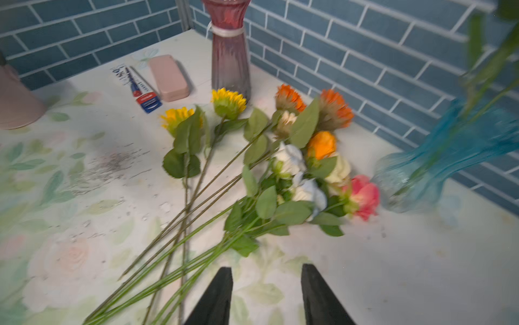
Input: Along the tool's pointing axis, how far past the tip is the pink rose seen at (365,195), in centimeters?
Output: approximately 22 centimeters
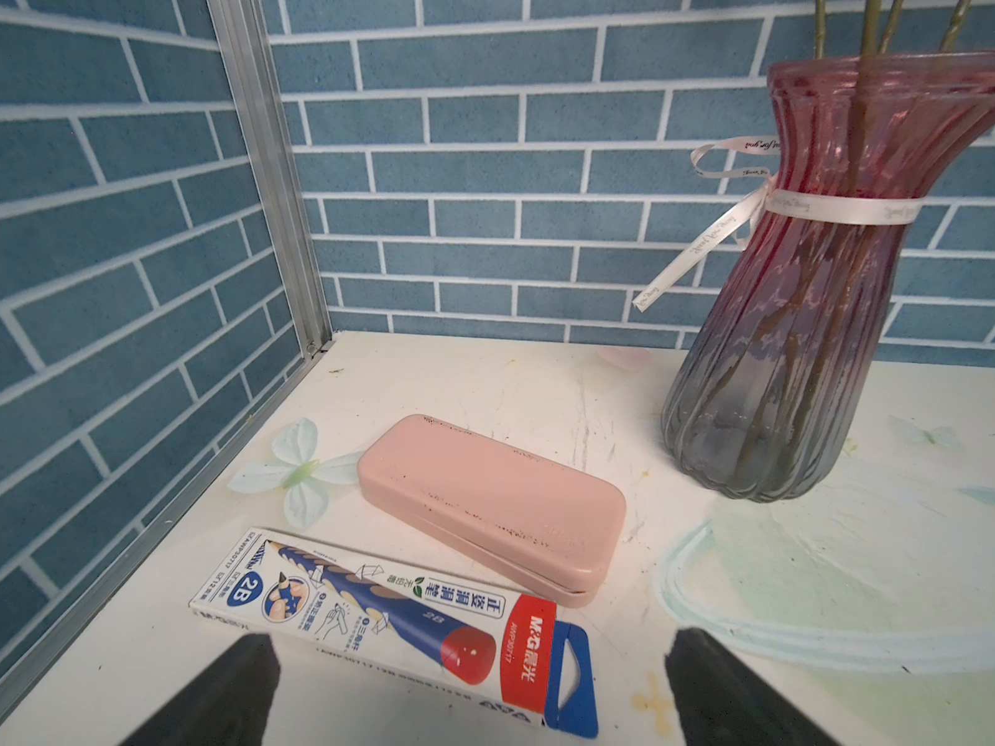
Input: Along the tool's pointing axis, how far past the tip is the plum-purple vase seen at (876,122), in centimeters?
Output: approximately 13 centimeters
